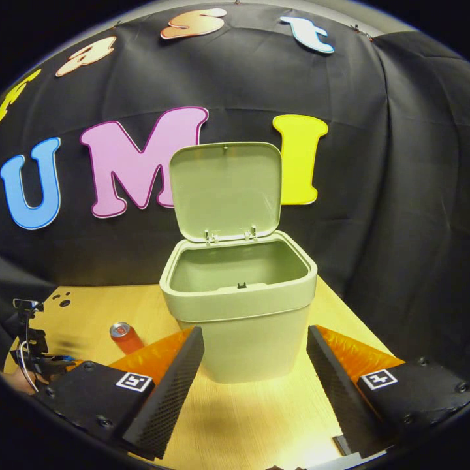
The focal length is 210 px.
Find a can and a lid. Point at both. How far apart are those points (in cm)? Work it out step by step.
Can: at (123, 335), depth ≈ 32.9 cm
Lid: at (224, 175), depth ≈ 33.5 cm
Offset across the image ≈ 41.2 cm
Depth offset = 33.5 − 32.9 = 0.6 cm
Straight-line distance = √(offset across the image² + depth offset²) = √(41.2² + 0.6²) = 41.2 cm
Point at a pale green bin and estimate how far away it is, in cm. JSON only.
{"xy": [234, 253], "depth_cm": 42.4}
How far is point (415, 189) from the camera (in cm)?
49.1
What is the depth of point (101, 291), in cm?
64.1
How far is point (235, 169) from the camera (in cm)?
33.3
